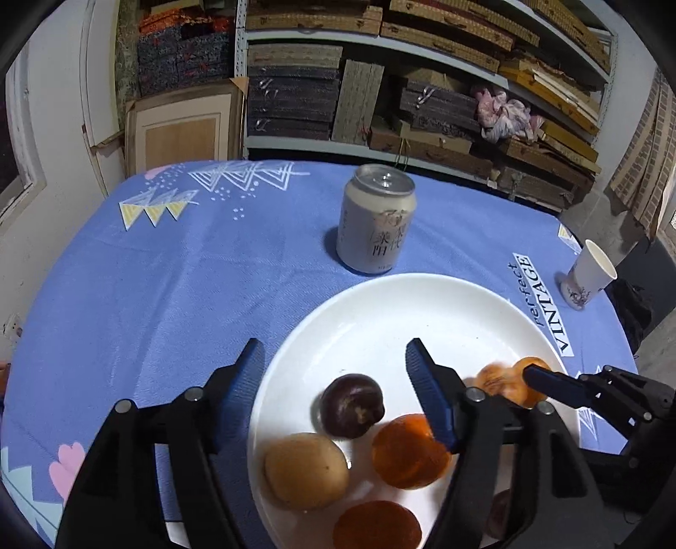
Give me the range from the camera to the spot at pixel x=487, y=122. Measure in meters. 0.828 meters
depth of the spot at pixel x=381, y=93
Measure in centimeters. 97.1 centimeters
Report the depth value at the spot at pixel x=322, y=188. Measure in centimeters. 34.0 centimeters
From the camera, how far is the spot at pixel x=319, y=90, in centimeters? 88.3 centimeters
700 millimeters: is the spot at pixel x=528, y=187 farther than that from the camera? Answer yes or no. yes
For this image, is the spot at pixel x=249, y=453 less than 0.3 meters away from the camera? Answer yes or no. yes
